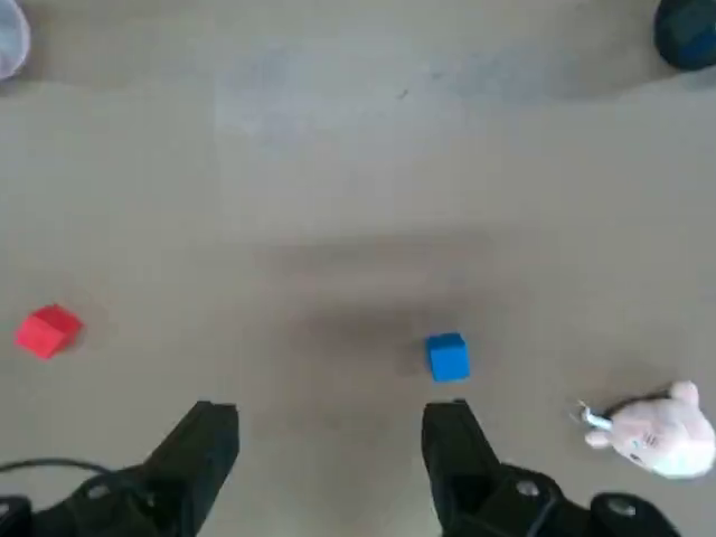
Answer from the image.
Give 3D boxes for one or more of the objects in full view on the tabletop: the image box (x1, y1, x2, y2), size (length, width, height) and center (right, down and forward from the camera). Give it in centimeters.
- red cube: [16, 304, 83, 360], [4.4, 3.9, 3.4], [-30.1, 6.1, 42.9] cm
- blue cube: [426, 332, 470, 383], [3.8, 3.8, 3.7], [8.9, 8.9, 43.8] cm

